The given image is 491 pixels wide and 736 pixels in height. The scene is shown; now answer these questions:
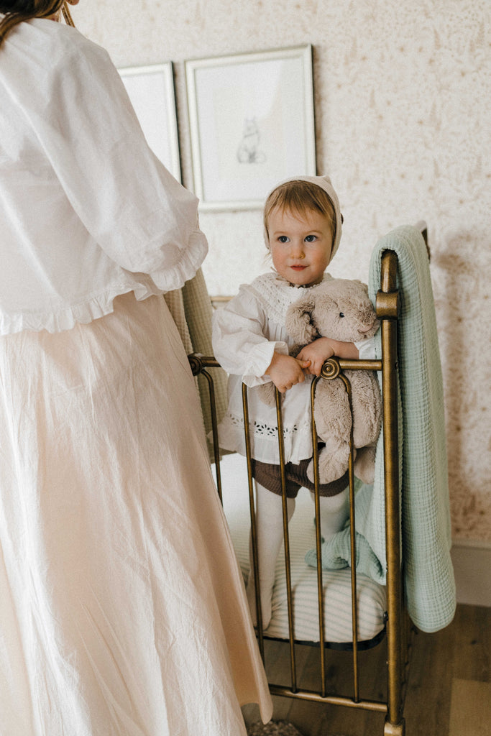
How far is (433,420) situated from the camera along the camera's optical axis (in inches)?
42.5

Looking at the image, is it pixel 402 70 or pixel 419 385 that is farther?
pixel 402 70

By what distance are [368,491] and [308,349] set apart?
39 centimetres

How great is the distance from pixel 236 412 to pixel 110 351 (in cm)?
36

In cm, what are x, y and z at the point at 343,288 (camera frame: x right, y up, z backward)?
(17, 13, -105)

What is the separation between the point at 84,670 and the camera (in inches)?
36.4

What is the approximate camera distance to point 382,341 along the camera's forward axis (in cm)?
96

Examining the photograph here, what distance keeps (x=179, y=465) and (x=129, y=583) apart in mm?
193

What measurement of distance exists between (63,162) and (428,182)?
1087 mm

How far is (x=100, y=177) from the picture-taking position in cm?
80

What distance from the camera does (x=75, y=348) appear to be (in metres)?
0.89

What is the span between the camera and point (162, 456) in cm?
96

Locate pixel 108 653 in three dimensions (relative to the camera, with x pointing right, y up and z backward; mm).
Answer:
(-210, -438, -953)

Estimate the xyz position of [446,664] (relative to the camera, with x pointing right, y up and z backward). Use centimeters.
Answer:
(50, -73, -154)

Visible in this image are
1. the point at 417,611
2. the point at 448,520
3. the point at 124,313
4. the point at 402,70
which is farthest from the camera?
the point at 402,70

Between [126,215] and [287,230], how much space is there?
41 centimetres

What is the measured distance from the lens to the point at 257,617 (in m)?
1.21

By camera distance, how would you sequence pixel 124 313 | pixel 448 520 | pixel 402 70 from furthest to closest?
pixel 402 70
pixel 448 520
pixel 124 313

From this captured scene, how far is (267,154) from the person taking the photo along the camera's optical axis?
68.6 inches

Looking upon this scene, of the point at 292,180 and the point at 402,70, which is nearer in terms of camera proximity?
the point at 292,180

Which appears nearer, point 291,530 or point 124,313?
point 124,313

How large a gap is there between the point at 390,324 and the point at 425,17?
3.20ft

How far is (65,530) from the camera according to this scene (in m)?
0.92
